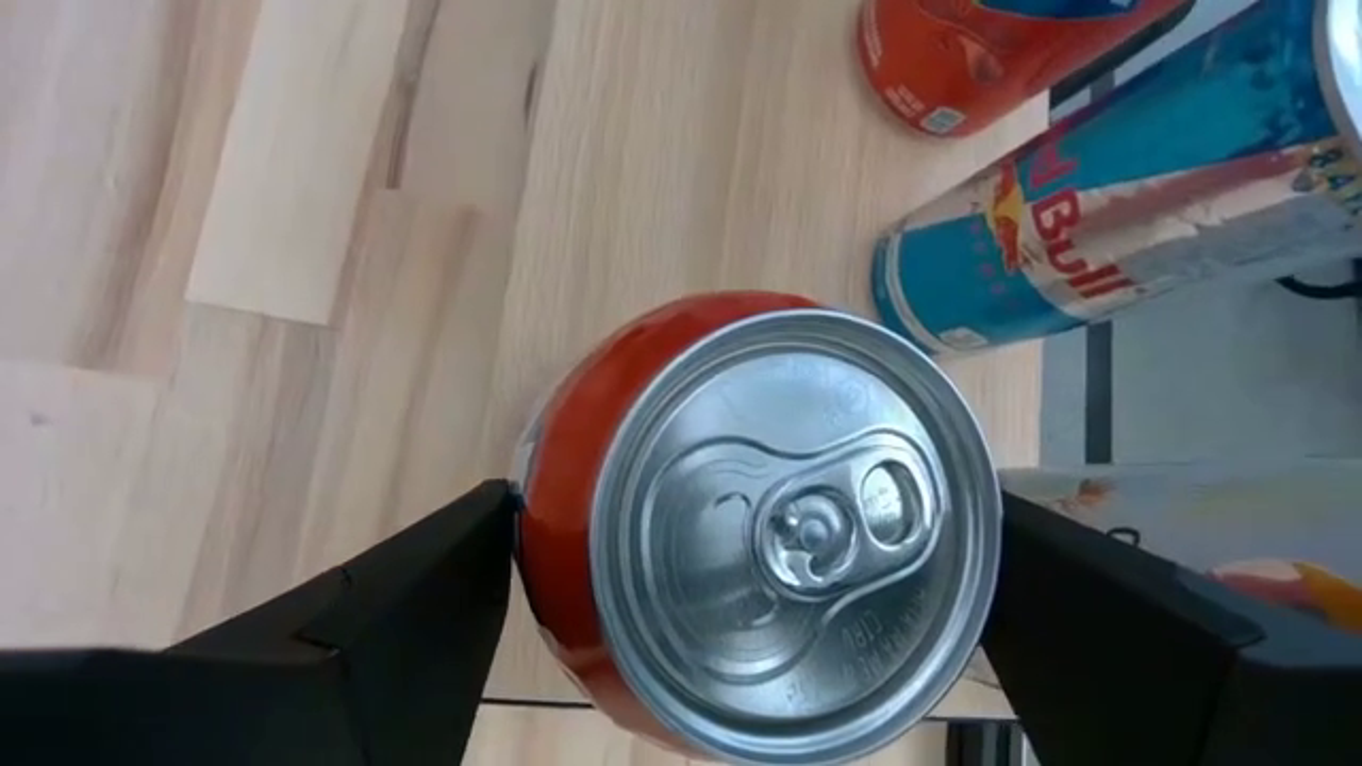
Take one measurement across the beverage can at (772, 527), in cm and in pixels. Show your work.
Physical span ≈ 6.2 cm
Edge pixels: (520, 521), (999, 533)
Span in pixels = sqrt((999 - 520)^2 + (533 - 521)^2) = 479 px
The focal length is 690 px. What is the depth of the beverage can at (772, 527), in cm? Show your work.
Depth = focal length * physical span / span in pixels = 690 * 6.2 / 479 = 8.9 cm
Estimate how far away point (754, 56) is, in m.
0.235
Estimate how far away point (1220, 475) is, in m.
0.124
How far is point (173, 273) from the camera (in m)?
0.212
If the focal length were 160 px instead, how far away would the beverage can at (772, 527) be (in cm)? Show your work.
Depth = focal length * physical span / span in pixels = 160 * 6.2 / 479 = 2.1 cm
